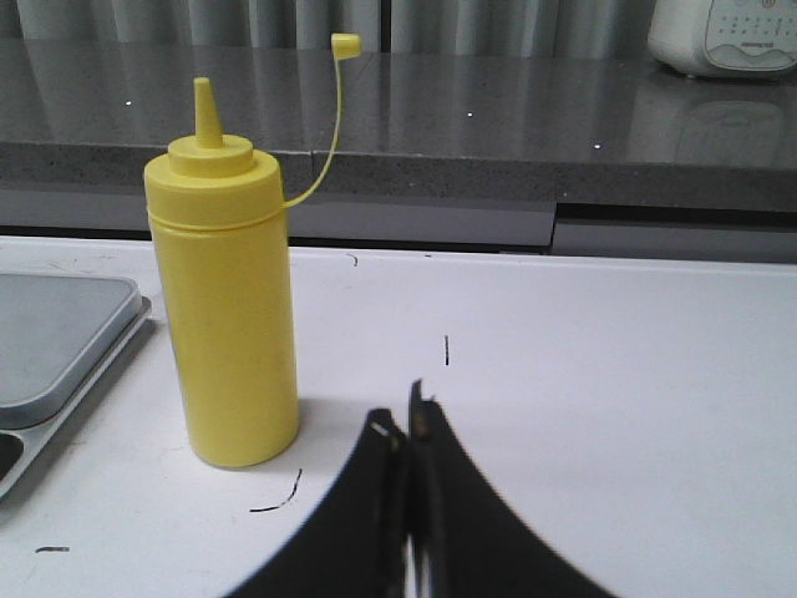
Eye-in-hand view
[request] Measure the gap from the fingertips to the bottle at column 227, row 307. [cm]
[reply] It's 19.4 cm.
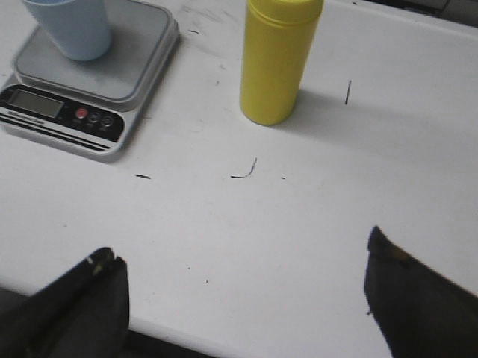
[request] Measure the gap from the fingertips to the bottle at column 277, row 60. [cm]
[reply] It's 25.0 cm.
